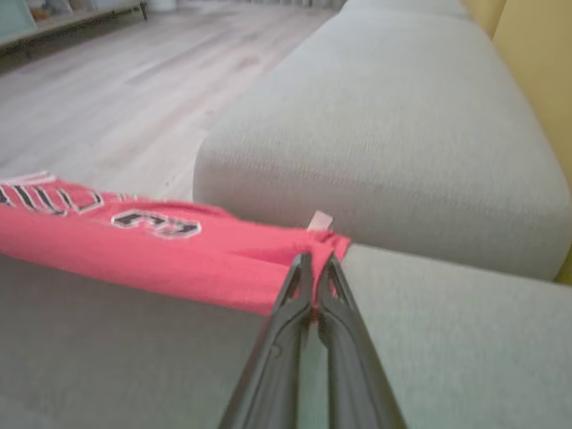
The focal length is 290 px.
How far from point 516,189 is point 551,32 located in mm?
516

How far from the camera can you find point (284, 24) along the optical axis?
242.4 cm

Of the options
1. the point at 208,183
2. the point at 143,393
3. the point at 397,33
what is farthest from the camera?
the point at 397,33

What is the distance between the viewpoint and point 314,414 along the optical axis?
14.6cm

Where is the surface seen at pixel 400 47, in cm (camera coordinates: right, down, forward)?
(26.8, -39.3, 69.3)

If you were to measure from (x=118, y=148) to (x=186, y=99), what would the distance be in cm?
43.1

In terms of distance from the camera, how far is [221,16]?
2.662 metres

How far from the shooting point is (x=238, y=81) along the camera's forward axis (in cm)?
154.4

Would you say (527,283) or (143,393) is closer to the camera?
(143,393)

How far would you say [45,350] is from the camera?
181 mm

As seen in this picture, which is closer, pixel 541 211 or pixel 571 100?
pixel 541 211

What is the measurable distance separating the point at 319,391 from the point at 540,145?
1.616 feet

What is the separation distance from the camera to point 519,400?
14.9cm

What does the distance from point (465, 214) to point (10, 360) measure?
0.433m

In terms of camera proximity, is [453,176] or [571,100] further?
[571,100]

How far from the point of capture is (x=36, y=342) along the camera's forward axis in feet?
0.604

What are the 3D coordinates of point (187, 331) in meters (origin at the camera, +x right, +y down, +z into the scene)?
(-0.063, 0.075, 0.188)

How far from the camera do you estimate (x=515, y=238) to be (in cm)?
34.0

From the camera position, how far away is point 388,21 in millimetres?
916

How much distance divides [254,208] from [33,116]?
1407 millimetres

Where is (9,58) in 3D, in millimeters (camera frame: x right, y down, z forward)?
(-1722, -976, 1951)

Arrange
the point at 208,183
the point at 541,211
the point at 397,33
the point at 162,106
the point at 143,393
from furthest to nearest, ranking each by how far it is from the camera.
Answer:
the point at 162,106, the point at 397,33, the point at 208,183, the point at 541,211, the point at 143,393

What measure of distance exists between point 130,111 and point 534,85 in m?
1.395
